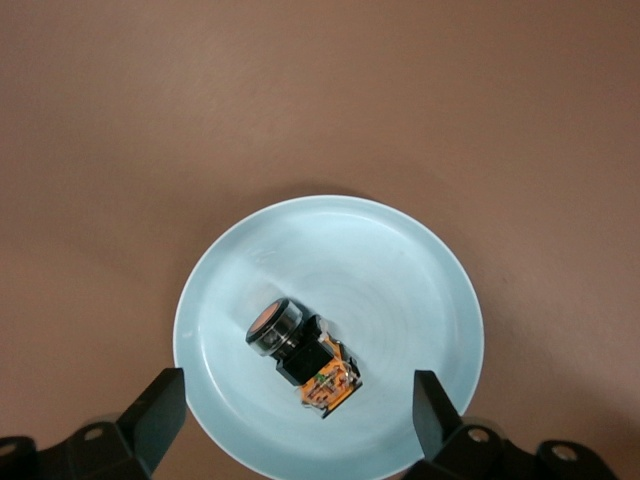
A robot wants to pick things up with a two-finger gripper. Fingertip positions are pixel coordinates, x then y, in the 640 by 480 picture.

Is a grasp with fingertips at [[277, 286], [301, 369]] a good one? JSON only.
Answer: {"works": false, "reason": "finger_hits_object"}

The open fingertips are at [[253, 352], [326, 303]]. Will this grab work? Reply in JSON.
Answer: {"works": true}

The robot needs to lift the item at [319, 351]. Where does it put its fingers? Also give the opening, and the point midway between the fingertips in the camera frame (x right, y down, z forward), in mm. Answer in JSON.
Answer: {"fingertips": [[271, 375], [343, 317]], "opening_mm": 59, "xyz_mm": [-10, 64, 240]}

